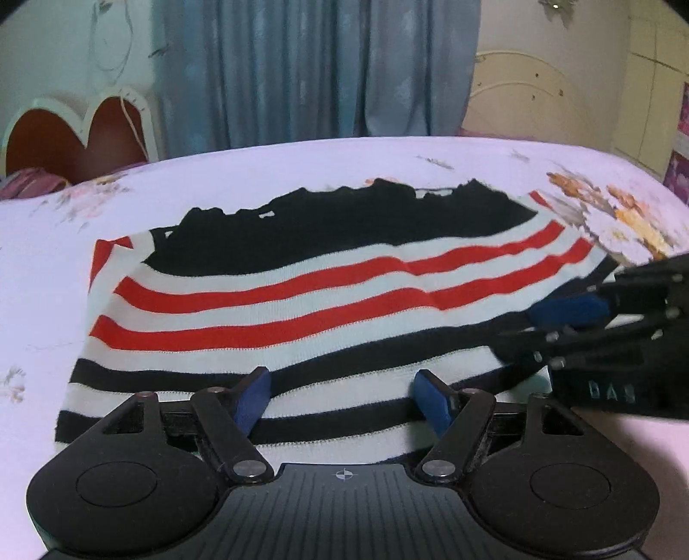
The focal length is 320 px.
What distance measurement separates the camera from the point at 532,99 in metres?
1.43

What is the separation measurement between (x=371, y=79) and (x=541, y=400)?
58.65 inches

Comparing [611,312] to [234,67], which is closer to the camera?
[611,312]

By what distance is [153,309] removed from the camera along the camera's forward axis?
186 mm

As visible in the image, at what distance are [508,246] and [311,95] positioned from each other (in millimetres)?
1340

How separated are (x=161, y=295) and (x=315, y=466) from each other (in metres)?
0.18

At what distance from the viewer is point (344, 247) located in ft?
0.81

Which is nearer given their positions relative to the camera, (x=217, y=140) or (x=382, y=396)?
(x=382, y=396)

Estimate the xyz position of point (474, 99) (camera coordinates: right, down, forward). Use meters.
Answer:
(0.691, -1.054, 1.382)

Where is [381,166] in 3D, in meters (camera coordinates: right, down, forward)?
(0.050, -0.178, 0.412)

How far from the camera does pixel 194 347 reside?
16.7 centimetres

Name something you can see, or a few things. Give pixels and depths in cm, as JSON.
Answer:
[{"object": "small knit garment", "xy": [276, 297], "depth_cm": 19.9}, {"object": "bed", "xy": [302, 168], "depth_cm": 39.7}]

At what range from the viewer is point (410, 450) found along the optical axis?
0.428 feet

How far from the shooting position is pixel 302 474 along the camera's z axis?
61 millimetres

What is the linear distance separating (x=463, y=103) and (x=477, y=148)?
1.10 metres

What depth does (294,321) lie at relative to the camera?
0.593 ft

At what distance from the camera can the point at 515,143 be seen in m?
0.57
